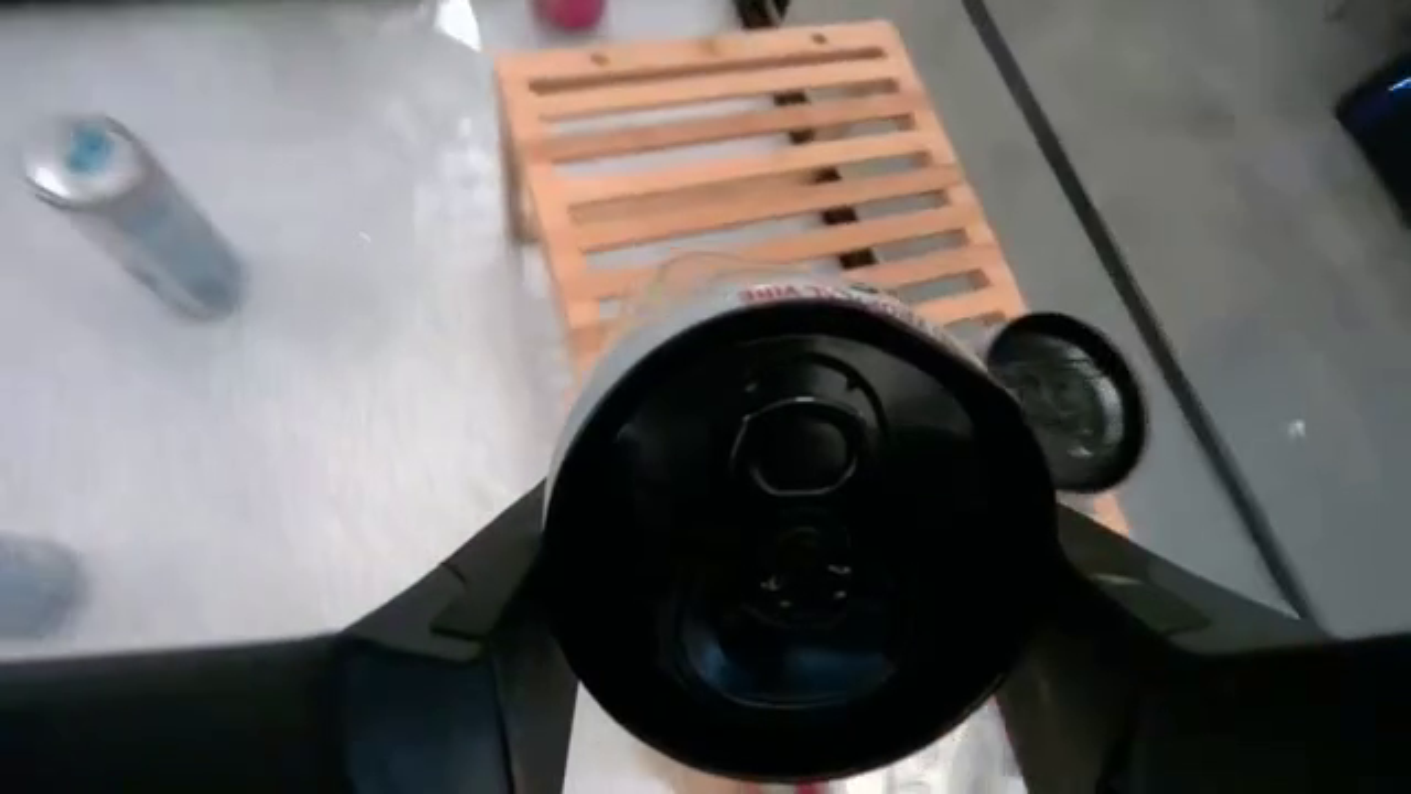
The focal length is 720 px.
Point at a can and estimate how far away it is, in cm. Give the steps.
Position in the image: (95, 175)
Edge pixels: (108, 251), (170, 177)
Apparent size = sqrt((170 - 108)**2 + (251 - 177)**2) = 97 px
Physical size ~ 5.2 cm
Depth = focal length * physical size / apparent size = 720 * 5.2 / 97 = 38.6 cm
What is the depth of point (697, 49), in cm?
41.6
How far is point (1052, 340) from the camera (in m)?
0.20
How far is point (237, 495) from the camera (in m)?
0.44
